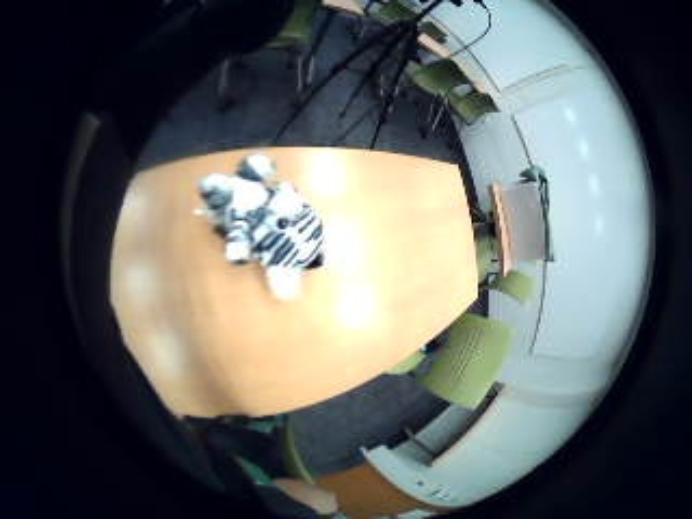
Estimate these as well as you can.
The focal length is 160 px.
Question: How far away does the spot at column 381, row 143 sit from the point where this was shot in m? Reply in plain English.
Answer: 1.216 metres or so.

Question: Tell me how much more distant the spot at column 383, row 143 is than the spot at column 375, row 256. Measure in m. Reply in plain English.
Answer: Just about 0.954 metres.

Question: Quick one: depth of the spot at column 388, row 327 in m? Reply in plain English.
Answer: 0.284 metres or so.

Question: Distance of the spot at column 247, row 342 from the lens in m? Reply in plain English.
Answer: Close to 0.180 metres.

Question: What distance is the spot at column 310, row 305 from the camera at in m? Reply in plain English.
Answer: 0.223 metres.

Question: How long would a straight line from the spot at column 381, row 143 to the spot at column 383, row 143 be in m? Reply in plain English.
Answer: The distance is about 0.026 metres.

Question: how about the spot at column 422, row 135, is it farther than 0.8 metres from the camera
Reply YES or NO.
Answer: YES

